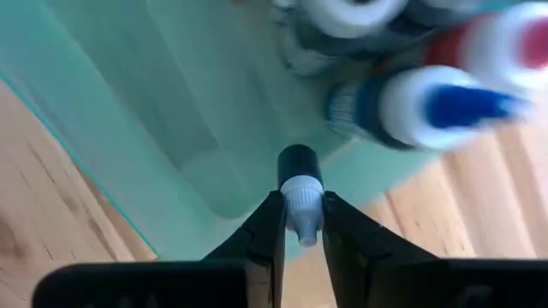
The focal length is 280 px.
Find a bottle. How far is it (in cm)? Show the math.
Location: (421, 108)
Edge pixels: (428, 66), (428, 149)
Size in pixels = 149 - 66 = 83 px
Real size ≈ 2.7 cm
Distance from the camera = focal length · real size / size in pixels = 280 · 2.7 / 83 = 9.1 cm
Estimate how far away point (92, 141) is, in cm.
17.5
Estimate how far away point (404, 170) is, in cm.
19.5
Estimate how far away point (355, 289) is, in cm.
6.8
